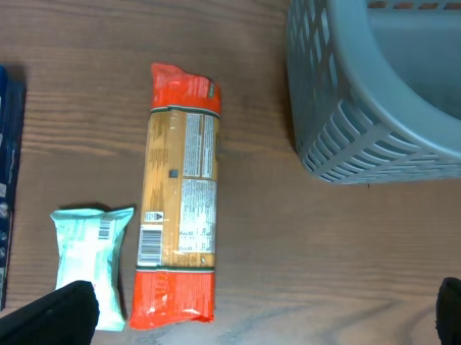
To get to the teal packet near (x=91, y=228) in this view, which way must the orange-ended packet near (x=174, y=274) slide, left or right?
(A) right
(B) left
(B)
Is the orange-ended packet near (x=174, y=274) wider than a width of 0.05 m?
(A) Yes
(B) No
(A)
